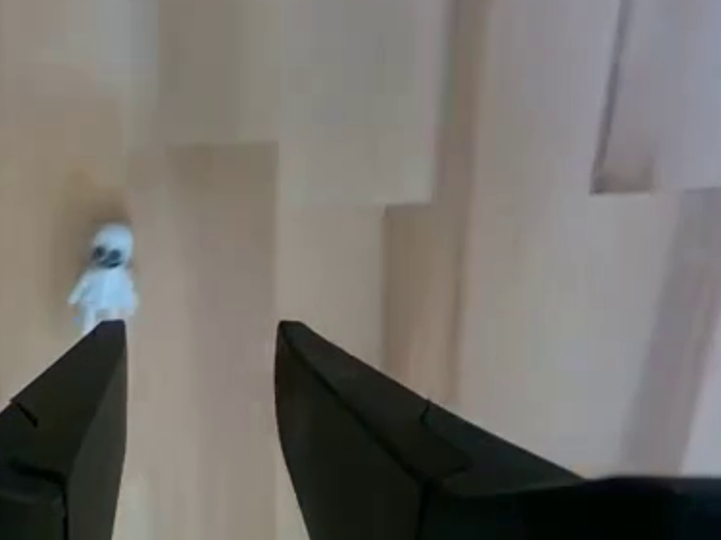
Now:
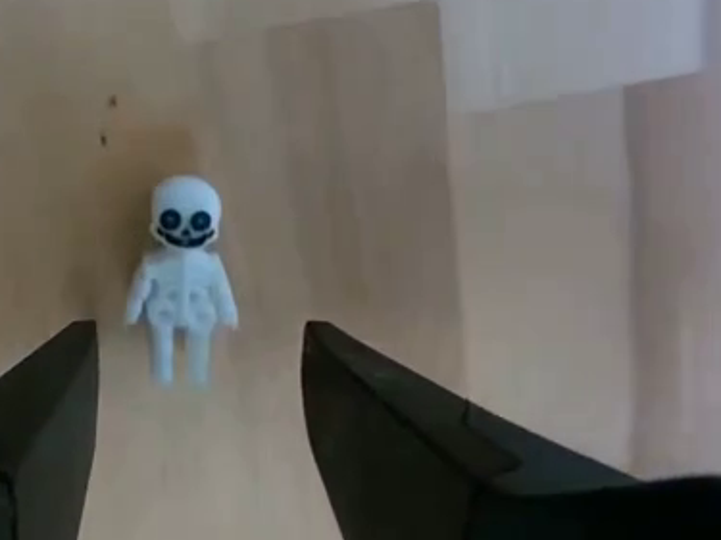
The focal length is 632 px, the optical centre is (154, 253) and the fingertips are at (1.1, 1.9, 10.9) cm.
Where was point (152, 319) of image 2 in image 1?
[85, 304]
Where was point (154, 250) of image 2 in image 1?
[92, 265]
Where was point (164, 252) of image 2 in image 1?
[97, 267]
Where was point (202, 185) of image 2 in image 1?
[123, 230]
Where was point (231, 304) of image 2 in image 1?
[131, 300]
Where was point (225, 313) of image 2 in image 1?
[126, 304]
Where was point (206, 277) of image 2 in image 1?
[117, 284]
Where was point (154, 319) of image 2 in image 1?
[86, 304]
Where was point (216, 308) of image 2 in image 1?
[121, 301]
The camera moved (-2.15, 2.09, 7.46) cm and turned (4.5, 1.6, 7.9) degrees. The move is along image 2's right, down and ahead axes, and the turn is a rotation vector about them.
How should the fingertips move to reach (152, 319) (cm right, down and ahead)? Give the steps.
Match in image 1: (85, 304)
Lens distortion: small
With the camera's turn undone = (85, 304) rotated by (-4.5, -1.6, -7.9) degrees = (78, 365)
Disparity in x = 78 − 152 = -74 px
Pixels from centre = 78 − 154 = -76 px
Depth = (focal length × move right − pixels from centre × move ahead) / disparity = (632 × (-2.15) − (-76) × 7.46) / (-74) = (-1358.8 − (-566.96)) / (-74) = -791.84 / (-74) = 10.7 cm
Right of the camera = (x − centre x) × depth / focal length = (152 − 154) × 10.7 / 632 = 0.0 cm
Down from the camera = (y − centre y) × depth / focal length = (319 − 253) × 10.7 / 632 = 1.1 cm
From the fingertips = (right, down, depth) − fingertips = (0.0, 1.1, 10.7) − (1.1, 1.9, 10.9) = (-1.1, -0.8, -0.2) cm
Would the fingertips close on that exact spot? yes
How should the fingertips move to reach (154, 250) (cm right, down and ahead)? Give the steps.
Match in image 1: (92, 265)
Lens distortion: small
With the camera's turn undone = (92, 265) rotated by (-4.5, -1.6, -7.9) degrees = (80, 325)
Disparity in y = 325 − 250 = 75 px
Pixels from centre = 325 − 253 = 72 px
Depth = (focal length × move down − pixels from centre × move ahead) / disparity = (632 × 2.09 − 72 × 7.46) / 75 = (1320.88 − 537.12) / 75 = 783.76 / 75 = 10.5 cm
Right of the camera = (x − centre x) × depth / focal length = (154 − 154) × 10.5 / 632 = 0.0 cm
Down from the camera = (y − centre y) × depth / focal length = (250 − 253) × 10.5 / 632 = 0.0 cm
From the fingertips = (right, down, depth) − fingertips = (0.0, 0.0, 10.5) − (1.1, 1.9, 10.9) = (-1.1, -1.9, -0.4) cm
Would the fingertips close on that exact spot? no
